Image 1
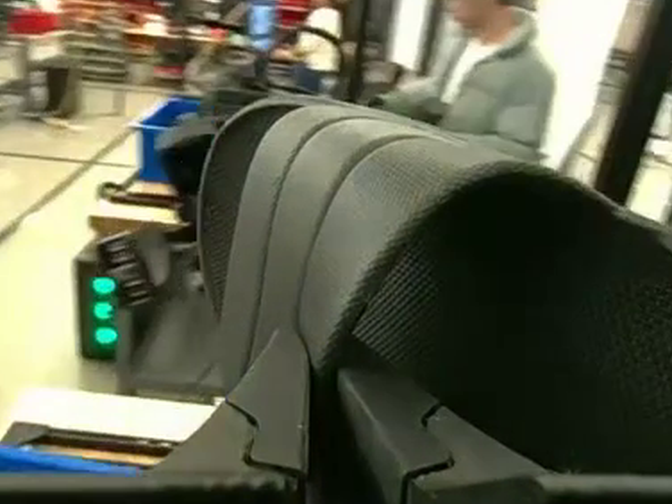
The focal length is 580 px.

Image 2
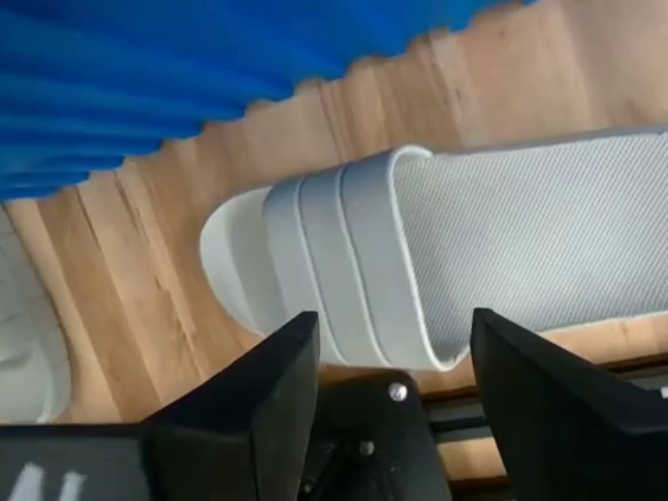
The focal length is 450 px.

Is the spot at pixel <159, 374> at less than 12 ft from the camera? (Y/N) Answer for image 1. Y
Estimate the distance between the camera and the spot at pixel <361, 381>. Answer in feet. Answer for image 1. 0.3 ft
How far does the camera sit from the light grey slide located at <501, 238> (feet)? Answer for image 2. 0.7 ft
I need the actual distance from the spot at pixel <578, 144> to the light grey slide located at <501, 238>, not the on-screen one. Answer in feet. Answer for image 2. 0.2 ft
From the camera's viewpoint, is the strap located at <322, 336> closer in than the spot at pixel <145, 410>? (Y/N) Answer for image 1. Y
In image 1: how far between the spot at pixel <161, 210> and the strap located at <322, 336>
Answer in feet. 5.8 ft
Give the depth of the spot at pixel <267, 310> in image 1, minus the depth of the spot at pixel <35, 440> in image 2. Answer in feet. 0.3 ft
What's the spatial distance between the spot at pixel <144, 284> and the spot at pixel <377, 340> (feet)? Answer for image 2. 0.6 ft
